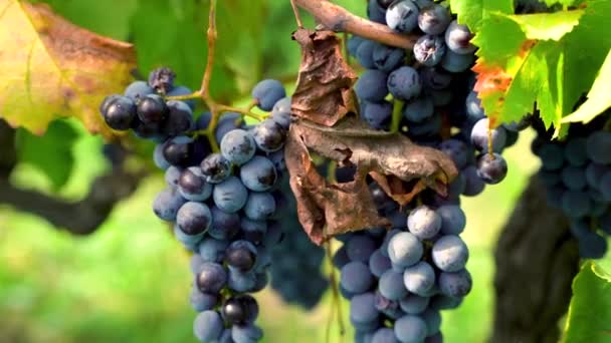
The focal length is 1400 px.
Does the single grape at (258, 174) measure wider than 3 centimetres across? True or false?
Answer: false
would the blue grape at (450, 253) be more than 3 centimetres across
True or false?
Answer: false
